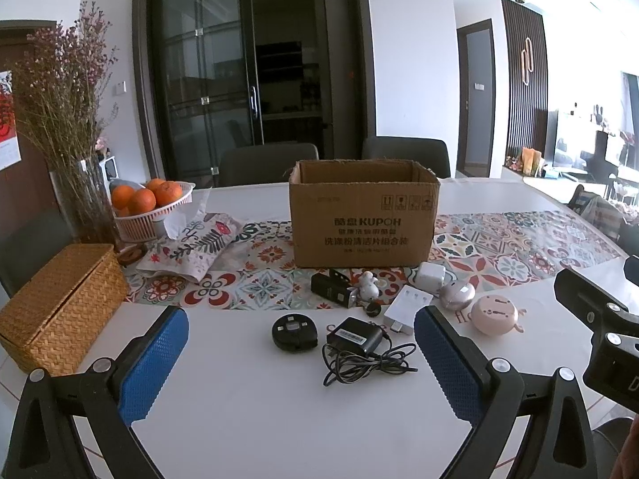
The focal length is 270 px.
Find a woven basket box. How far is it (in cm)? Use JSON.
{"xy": [80, 284], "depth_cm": 29.9}
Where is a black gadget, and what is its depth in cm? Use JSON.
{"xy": [295, 330], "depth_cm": 31.0}
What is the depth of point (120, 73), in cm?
137.3
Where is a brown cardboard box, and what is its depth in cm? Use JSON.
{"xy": [357, 213], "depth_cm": 39.8}
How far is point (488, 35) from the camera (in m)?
2.052
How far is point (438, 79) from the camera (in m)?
1.382
